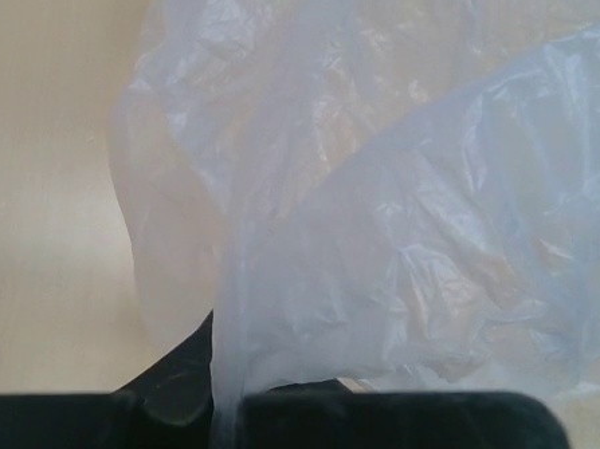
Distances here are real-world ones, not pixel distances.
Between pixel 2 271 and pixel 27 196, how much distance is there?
0.140ft

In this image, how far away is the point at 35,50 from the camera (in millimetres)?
288

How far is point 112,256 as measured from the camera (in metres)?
0.282

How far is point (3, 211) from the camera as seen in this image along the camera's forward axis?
0.274m

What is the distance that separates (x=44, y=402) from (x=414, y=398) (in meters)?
0.025

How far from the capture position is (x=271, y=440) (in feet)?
0.112

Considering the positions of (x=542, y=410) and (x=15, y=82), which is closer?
(x=542, y=410)

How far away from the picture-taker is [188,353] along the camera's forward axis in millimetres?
96

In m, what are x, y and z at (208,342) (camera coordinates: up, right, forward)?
(-0.023, -0.018, 0.102)

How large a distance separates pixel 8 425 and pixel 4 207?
0.281 m

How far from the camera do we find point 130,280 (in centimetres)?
28.3

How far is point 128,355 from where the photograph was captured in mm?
278

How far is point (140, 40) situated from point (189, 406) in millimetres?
276

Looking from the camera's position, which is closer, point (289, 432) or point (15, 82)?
point (289, 432)

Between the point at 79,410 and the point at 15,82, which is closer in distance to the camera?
the point at 79,410

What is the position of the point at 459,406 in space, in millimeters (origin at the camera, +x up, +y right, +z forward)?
(-12, 11, 35)

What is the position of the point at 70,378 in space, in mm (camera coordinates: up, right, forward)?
(-83, -123, 271)

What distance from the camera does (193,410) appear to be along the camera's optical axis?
0.067m

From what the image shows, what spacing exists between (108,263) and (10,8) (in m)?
0.155

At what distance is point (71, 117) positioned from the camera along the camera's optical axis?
287mm

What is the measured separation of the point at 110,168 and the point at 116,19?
0.287 feet
